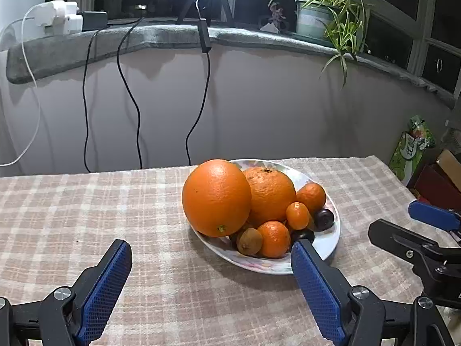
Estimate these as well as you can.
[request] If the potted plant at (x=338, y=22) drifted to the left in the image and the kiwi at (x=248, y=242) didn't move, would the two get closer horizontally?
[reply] yes
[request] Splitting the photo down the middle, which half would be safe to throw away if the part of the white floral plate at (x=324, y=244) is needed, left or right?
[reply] left
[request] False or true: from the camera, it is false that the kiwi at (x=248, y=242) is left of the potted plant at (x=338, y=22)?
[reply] false
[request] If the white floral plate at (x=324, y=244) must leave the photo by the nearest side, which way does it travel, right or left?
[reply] right
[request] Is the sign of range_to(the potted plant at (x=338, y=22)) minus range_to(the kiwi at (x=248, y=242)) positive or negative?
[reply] positive
